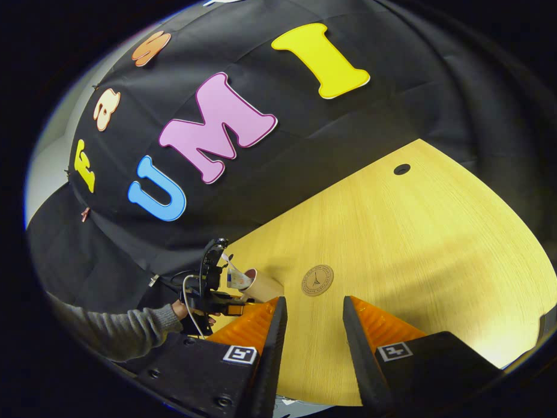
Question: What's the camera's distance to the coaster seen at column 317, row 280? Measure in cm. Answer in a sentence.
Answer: Its depth is about 40.0 cm.

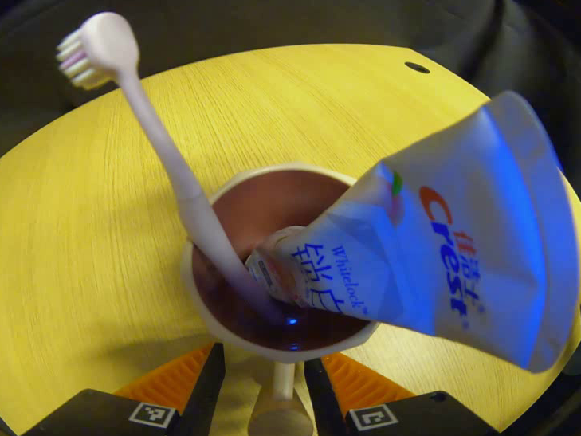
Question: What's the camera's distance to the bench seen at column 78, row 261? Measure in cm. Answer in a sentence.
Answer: Its depth is about 16.3 cm.

